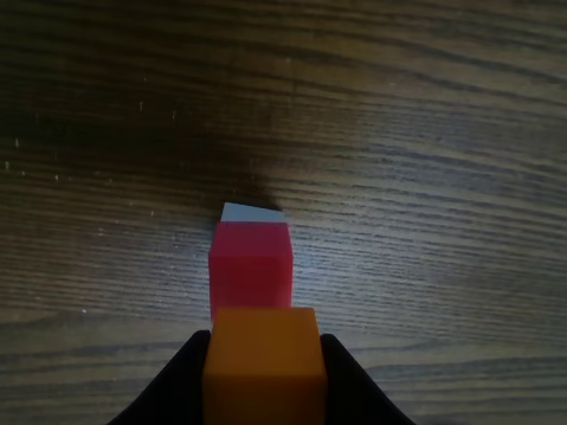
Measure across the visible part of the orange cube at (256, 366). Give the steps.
True size ~ 2.5 cm
Endpoints: (205, 366), (323, 366)
Apparent size = 323 - 205 = 118 px
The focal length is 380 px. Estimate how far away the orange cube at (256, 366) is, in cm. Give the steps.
Distance from the camera = focal length * true size / apparent size = 380 * 2.5 / 118 = 8.1 cm
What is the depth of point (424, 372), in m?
0.195
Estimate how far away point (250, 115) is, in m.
0.154
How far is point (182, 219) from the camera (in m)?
0.167
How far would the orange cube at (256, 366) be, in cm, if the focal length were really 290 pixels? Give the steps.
Distance from the camera = focal length * true size / apparent size = 290 * 2.5 / 118 = 6.1 cm
